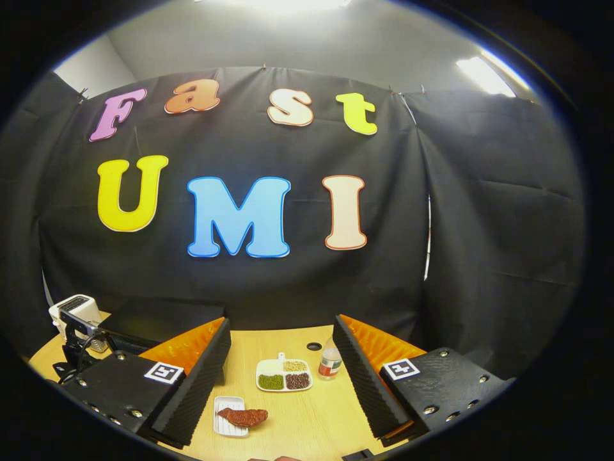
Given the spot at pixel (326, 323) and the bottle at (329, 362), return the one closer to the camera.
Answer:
bottle at (329, 362)
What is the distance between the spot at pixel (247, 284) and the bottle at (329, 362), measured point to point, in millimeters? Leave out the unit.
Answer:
391
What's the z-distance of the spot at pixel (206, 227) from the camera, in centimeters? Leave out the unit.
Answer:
60.2
